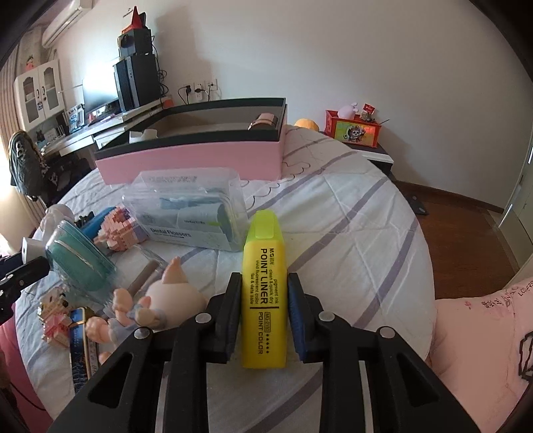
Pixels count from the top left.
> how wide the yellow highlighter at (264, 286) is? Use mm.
24
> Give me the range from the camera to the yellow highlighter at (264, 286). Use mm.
106
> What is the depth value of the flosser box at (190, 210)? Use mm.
133
